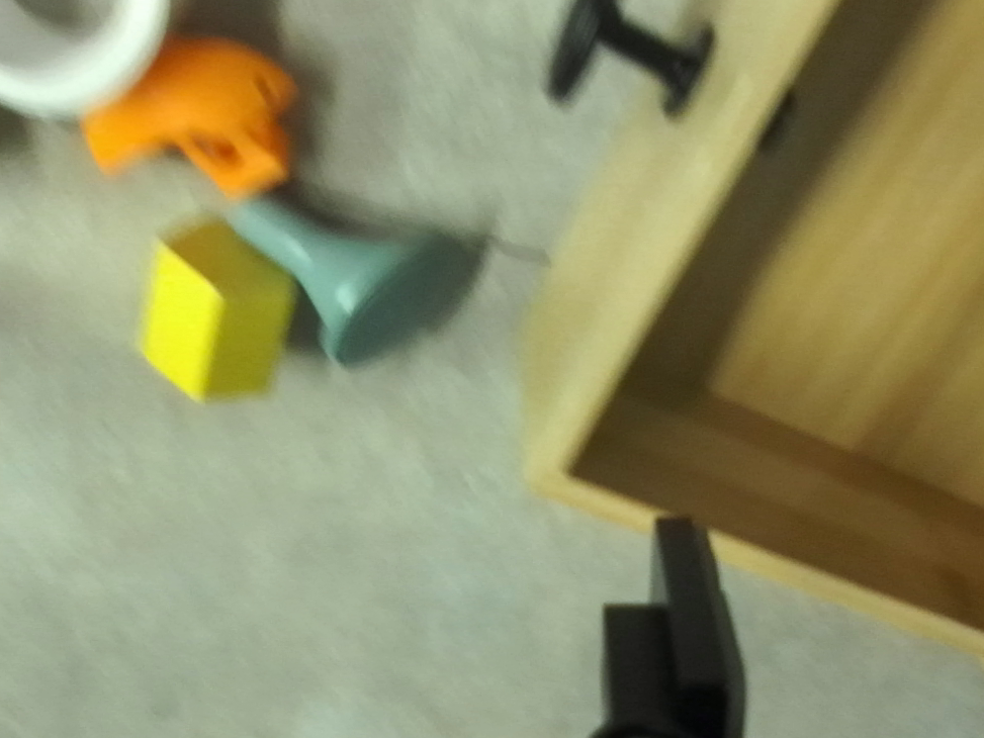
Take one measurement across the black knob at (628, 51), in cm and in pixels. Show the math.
True size ≈ 2.9 cm
Opposite edges: (562, 30), (701, 74)
Apparent size = √((701 − 562)² + (74 − 30)²) = 146 px
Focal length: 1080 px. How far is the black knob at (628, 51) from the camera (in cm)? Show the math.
Depth = focal length × true size ÷ apparent size = 1080 × 2.9 ÷ 146 = 21.5 cm
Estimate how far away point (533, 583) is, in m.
0.45
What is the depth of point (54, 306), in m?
0.36
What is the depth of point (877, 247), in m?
0.29
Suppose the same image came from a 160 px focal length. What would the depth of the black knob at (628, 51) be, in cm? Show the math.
Depth = focal length × true size ÷ apparent size = 160 × 2.9 ÷ 146 = 3.2 cm
